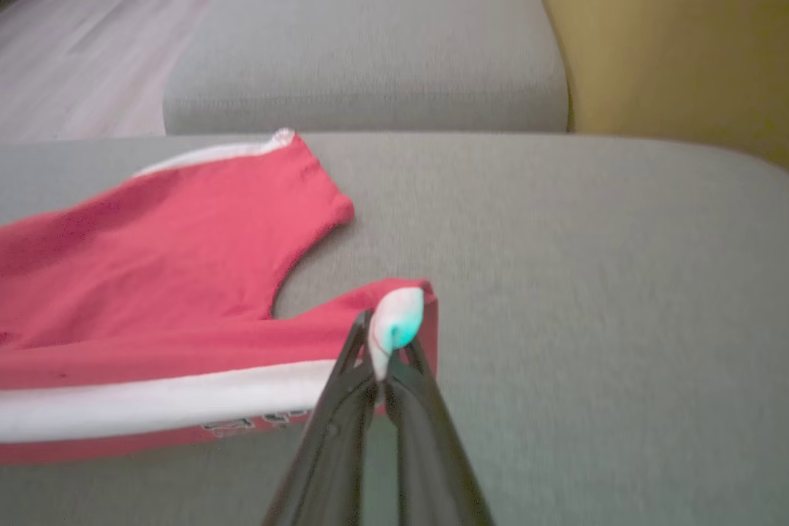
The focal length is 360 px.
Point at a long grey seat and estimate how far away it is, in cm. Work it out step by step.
Pixel: (310, 64)
Opposite edges: (176, 67), (563, 64)
Apparent size = √((563 - 176)² + (67 - 64)²) = 387 px
Real size ≈ 51.9 cm
Distance = focal length · real size / apparent size = 360 · 51.9 / 387 = 48.3 cm
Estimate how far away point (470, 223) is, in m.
0.274
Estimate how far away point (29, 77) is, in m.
1.262
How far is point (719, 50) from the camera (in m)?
0.311
